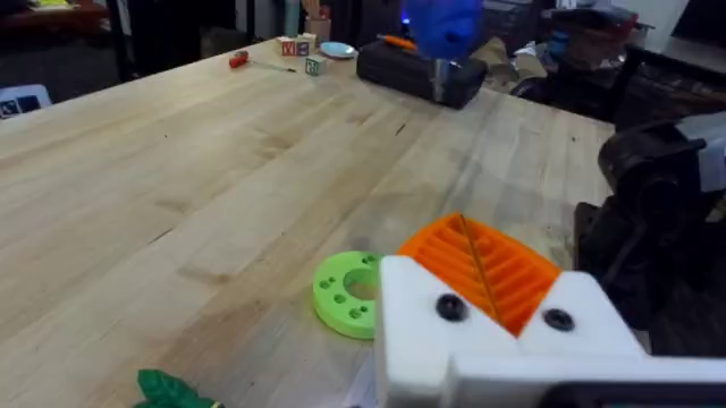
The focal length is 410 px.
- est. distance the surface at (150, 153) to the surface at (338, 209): 24.8 cm
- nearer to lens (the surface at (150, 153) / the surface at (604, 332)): the surface at (604, 332)
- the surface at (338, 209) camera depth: 48.3 cm
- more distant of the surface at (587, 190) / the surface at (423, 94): the surface at (423, 94)
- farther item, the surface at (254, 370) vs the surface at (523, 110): the surface at (523, 110)
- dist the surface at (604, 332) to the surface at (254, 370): 26.2 cm
